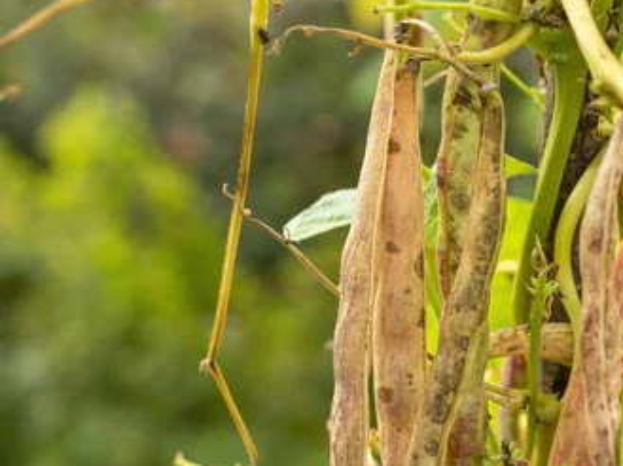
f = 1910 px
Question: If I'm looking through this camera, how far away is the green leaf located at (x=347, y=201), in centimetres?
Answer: The depth is 58.4 cm.

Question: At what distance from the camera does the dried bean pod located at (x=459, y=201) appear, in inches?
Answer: Roughly 18.4 in from the viewpoint.

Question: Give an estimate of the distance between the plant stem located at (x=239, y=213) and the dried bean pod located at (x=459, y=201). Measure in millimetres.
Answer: It's about 58 mm.

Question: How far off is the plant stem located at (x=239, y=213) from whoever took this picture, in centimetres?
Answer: Roughly 48.4 cm from the viewpoint.

